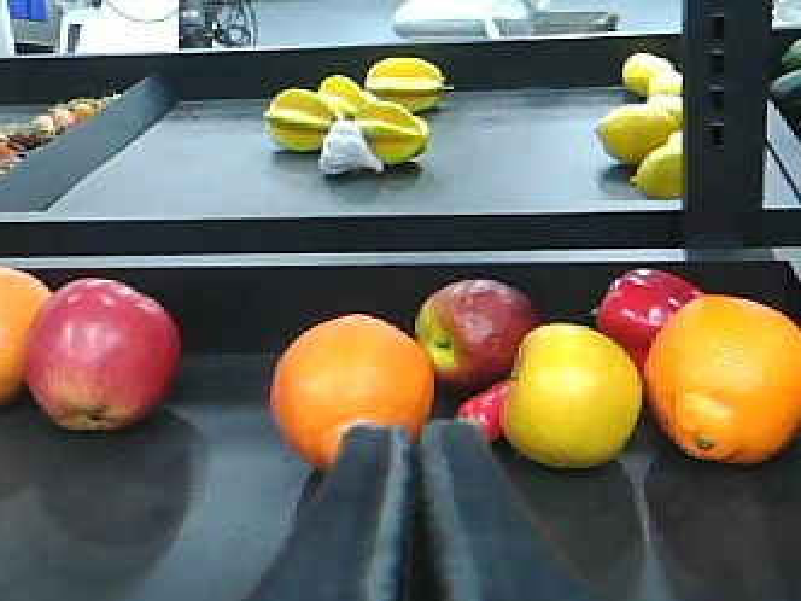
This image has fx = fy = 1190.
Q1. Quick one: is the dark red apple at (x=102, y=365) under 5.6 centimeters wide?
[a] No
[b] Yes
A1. [a]

